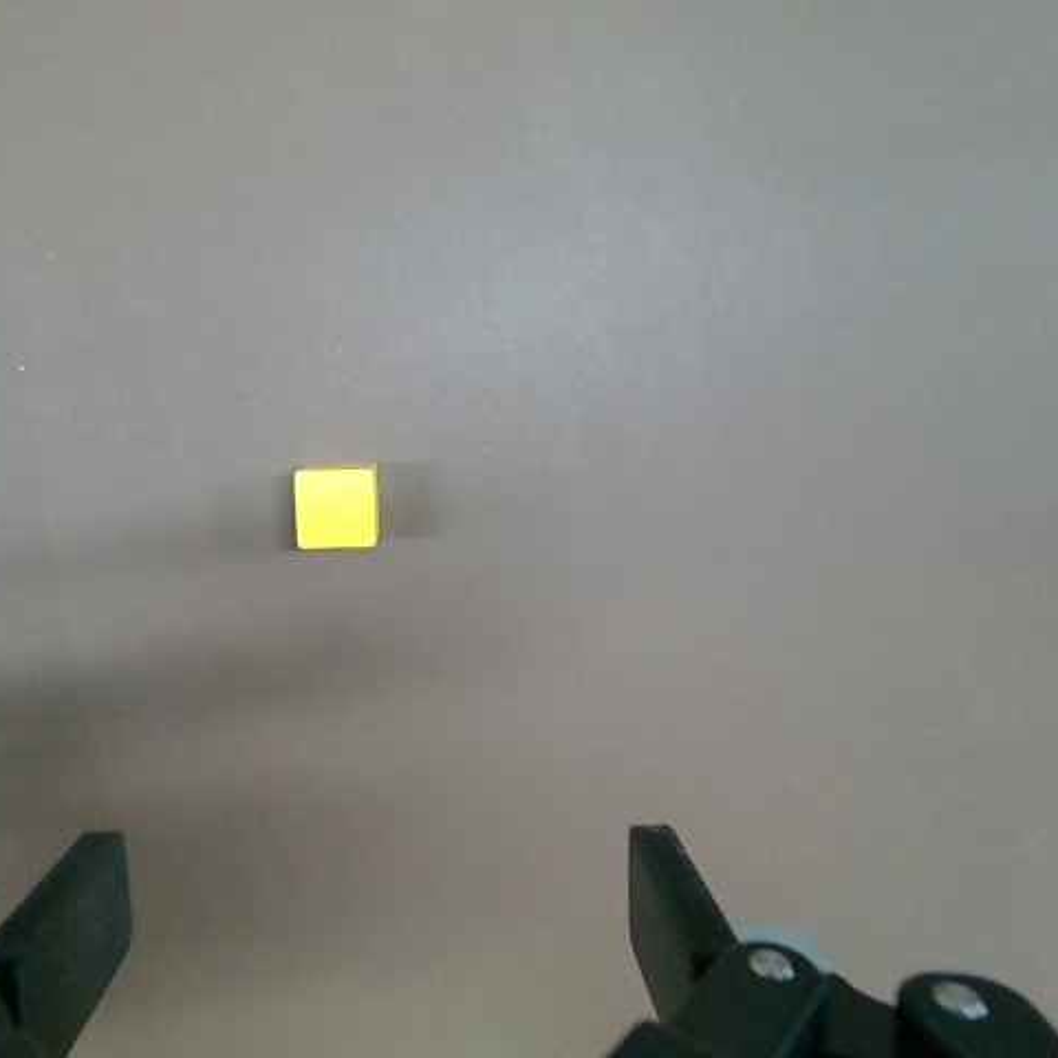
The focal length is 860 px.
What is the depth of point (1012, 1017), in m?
0.093
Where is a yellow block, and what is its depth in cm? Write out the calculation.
Position in the image: (333, 497)
Endpoints: (296, 505), (378, 505)
Size in pixels = 378 - 296 = 82 px
Physical size ≈ 5.1 cm
Distance = focal length × physical size / size in pixels = 860 × 5.1 / 82 = 53.5 cm
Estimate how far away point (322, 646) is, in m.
0.599
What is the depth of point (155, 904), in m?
0.626
